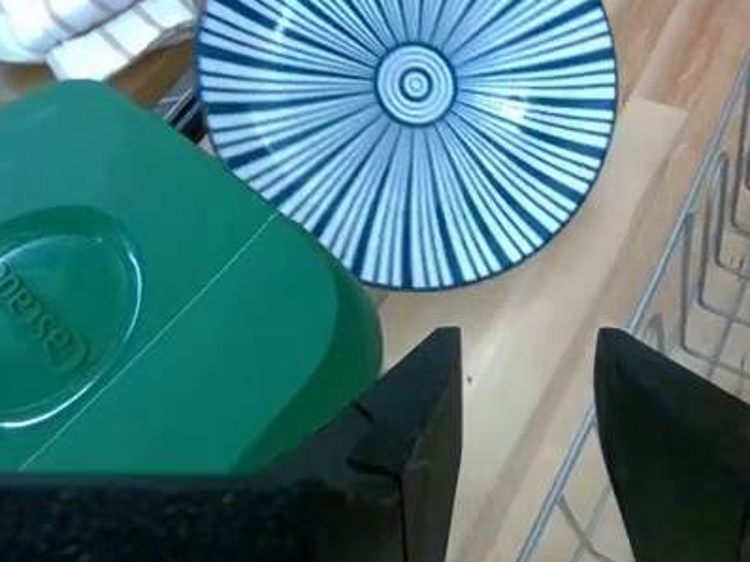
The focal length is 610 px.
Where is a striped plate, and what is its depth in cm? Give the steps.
Pixel: (407, 53)
Opposite edges: (202, 98), (615, 98)
Apparent span = 615 - 202 = 413 px
Actual span ≈ 21.1 cm
Depth = focal length × actual span / apparent span = 610 × 21.1 / 413 = 31.2 cm
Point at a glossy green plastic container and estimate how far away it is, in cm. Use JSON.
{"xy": [106, 323], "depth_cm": 16.2}
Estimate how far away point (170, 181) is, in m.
0.18
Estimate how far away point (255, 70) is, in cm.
30.0
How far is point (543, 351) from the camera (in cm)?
34.3
